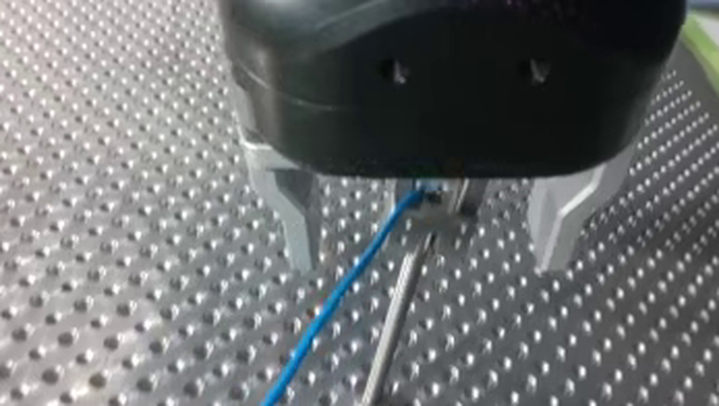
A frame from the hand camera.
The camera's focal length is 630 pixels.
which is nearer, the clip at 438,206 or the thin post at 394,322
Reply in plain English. Closer: the clip
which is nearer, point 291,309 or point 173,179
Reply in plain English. Closer: point 291,309
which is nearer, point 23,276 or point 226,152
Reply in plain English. Closer: point 23,276
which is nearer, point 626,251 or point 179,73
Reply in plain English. Closer: point 626,251
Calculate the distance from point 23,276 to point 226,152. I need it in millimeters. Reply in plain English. Looks like 146 mm.
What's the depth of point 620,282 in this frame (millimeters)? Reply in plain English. It's 379 mm away.
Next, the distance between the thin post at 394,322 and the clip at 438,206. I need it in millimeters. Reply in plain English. Close to 63 mm.
